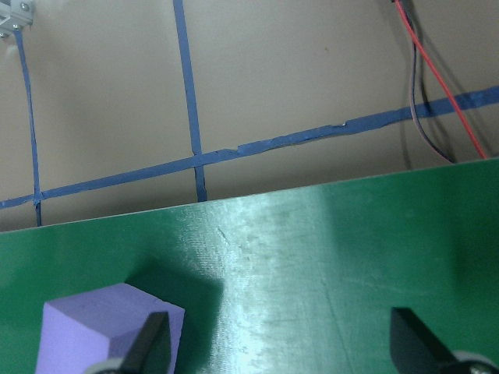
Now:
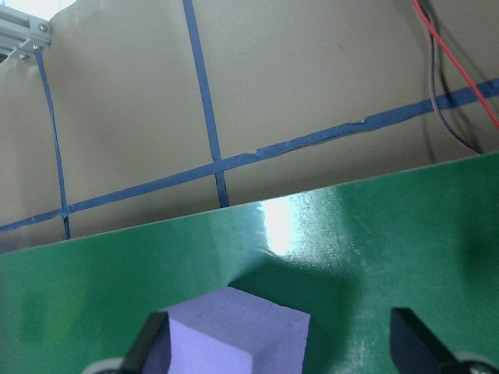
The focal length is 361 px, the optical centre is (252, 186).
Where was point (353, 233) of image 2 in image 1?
[327, 234]
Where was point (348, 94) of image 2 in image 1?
[330, 97]
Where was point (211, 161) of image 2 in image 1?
[192, 155]
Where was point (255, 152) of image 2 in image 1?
[236, 148]
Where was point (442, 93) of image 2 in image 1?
[421, 101]
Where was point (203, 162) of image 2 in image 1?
[184, 155]
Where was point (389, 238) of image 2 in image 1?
[361, 241]
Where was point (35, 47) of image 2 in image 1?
[15, 26]
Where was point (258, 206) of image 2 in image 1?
[235, 203]
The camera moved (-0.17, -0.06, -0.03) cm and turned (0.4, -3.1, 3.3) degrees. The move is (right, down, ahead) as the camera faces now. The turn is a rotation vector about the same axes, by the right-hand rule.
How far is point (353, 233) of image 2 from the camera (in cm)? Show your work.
Same point in image 1: (327, 234)
Lens distortion: small
Corrected for the turn = (327, 234) rotated by (-0.4, 3.1, -3.3) degrees = (350, 232)
Parallax in x = 350 - 353 = -3 px, too small to triangulate
Estimated depth ≈ 18.9 cm
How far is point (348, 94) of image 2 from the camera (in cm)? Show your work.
Same point in image 1: (330, 97)
Lens distortion: small
Corrected for the turn = (330, 97) rotated by (-0.4, 3.1, -3.3) degrees = (345, 94)
Parallax in x = 345 - 348 = -3 px, too small to triangulate
Estimated depth ≈ 26.0 cm
